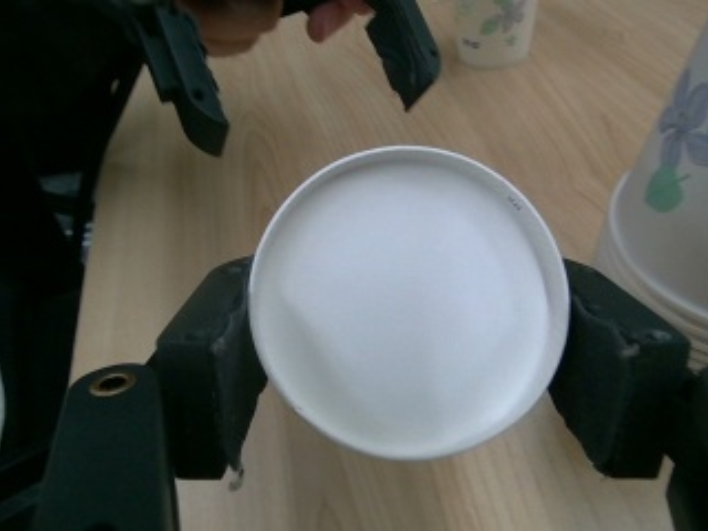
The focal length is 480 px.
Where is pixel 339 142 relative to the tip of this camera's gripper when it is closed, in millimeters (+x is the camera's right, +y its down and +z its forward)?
(-20, -94, 231)

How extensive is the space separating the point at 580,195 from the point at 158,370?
0.26m

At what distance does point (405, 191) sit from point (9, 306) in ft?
1.19

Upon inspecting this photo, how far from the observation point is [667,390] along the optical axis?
2.64 inches

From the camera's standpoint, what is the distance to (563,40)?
14.21 inches

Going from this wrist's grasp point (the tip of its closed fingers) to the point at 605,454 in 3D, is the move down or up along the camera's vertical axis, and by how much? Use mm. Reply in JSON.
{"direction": "down", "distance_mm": 22}

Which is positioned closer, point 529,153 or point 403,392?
point 403,392

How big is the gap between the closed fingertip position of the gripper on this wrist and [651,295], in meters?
0.07

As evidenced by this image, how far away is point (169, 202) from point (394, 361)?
305 mm

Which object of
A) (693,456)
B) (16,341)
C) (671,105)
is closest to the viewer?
(693,456)

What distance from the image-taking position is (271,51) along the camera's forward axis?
1.451ft

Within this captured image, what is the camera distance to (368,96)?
0.37 metres

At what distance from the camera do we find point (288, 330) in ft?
0.26

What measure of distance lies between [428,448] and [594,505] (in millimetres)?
145

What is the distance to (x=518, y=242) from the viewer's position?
80 millimetres

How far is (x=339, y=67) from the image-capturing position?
15.86 inches

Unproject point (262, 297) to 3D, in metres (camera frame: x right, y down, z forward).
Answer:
(-0.015, 0.005, 0.080)

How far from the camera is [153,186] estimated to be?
35.8 centimetres

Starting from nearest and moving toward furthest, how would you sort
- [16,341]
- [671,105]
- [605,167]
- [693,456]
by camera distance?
[693,456] → [671,105] → [605,167] → [16,341]

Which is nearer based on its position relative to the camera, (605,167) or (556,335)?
(556,335)

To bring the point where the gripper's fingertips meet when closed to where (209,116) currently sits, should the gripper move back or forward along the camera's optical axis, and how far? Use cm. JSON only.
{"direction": "forward", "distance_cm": 2.9}

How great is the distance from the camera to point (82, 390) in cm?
6.5

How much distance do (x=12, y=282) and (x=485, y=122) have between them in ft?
1.20

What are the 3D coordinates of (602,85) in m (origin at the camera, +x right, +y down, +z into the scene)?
(0.169, -0.122, 0.322)

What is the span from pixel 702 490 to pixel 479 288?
0.130 ft

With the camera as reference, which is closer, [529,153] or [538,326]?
[538,326]

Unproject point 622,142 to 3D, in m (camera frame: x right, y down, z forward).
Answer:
(0.163, -0.074, 0.287)
